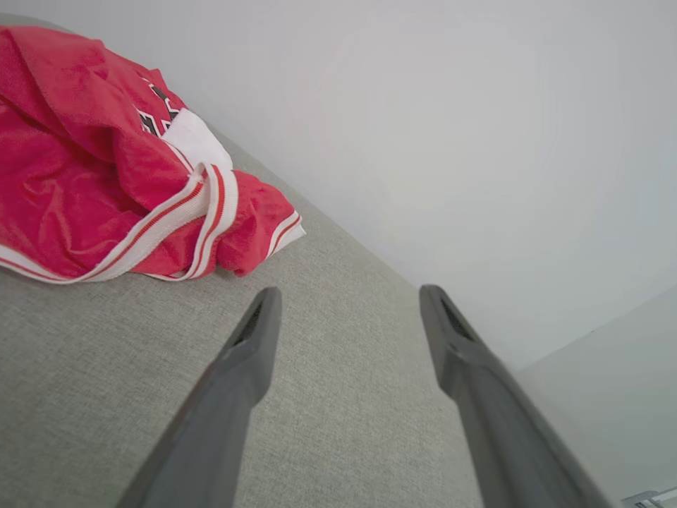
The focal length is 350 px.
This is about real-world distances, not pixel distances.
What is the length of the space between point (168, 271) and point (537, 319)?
2.464ft

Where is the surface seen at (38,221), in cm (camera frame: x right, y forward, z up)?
(-16.0, 18.5, 1.7)

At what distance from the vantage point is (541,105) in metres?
0.499

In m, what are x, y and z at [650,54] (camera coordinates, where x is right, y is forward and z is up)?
(0.453, 0.456, 0.290)

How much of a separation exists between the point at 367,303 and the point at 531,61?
42.3 cm

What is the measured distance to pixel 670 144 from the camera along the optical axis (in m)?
0.518

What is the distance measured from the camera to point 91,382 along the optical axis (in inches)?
6.71

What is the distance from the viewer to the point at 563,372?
0.848 metres

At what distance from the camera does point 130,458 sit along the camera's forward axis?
0.535 ft

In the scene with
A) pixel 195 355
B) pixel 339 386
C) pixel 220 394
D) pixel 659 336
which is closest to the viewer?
pixel 220 394

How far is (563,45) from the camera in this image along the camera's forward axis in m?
0.456

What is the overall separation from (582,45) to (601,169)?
7.94 inches

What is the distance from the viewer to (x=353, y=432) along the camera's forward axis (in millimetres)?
245

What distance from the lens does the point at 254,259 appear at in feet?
0.789

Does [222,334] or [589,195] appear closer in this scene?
[222,334]

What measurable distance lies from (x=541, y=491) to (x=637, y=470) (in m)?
1.626

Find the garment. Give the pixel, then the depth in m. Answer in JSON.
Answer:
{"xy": [57, 162], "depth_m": 0.205}

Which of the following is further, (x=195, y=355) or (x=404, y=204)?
(x=404, y=204)
